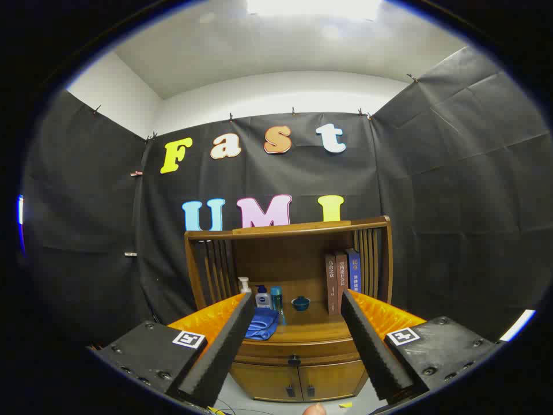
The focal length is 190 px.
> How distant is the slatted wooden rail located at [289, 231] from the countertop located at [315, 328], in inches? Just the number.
15.4
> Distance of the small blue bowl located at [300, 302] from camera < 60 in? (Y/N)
Y
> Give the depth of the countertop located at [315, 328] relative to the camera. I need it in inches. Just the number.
18.8
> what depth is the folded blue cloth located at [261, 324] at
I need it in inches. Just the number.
18.2
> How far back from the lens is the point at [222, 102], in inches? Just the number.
58.5
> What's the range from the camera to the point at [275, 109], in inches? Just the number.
54.7
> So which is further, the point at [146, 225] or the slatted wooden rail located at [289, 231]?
point at [146, 225]
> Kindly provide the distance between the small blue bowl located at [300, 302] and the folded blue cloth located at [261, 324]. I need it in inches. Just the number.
8.7
